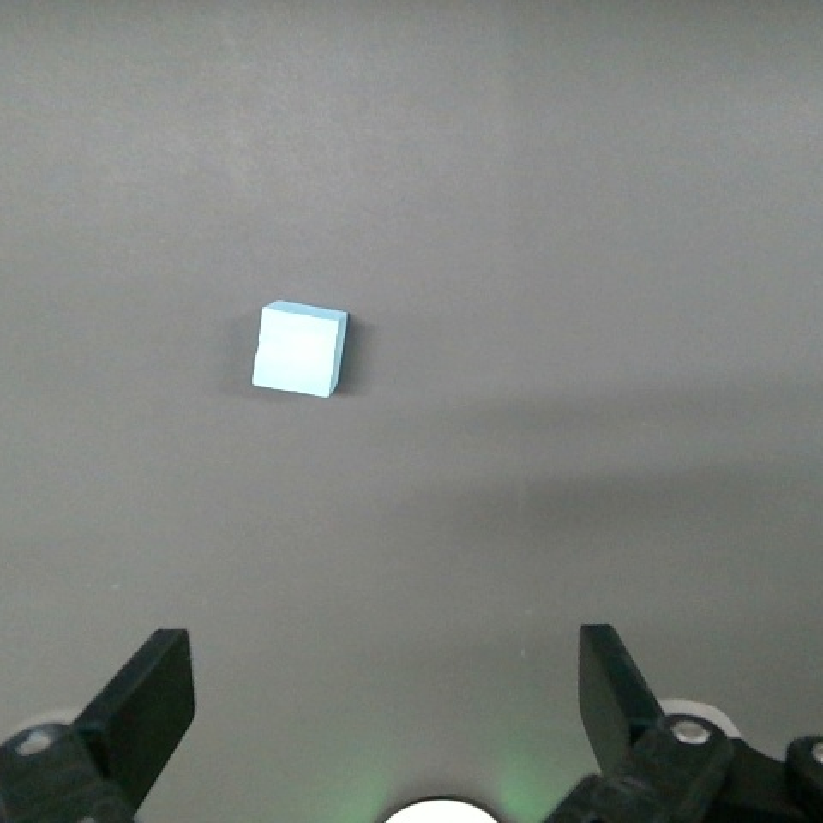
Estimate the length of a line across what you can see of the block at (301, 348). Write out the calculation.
Actual size ≈ 6.1 cm
Edges: (260, 342), (341, 355)
Size in pixels = √((341 − 260)² + (355 − 342)²) = 82 px
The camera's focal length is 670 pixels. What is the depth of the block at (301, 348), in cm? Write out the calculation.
Distance = focal length × actual size ÷ size in pixels = 670 × 6.1 ÷ 82 = 49.8 cm
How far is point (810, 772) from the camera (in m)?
0.094
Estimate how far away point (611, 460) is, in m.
0.588
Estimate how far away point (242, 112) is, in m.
0.514
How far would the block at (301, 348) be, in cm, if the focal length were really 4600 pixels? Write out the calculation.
Distance = focal length × actual size ÷ size in pixels = 4600 × 6.1 ÷ 82 = 342.2 cm
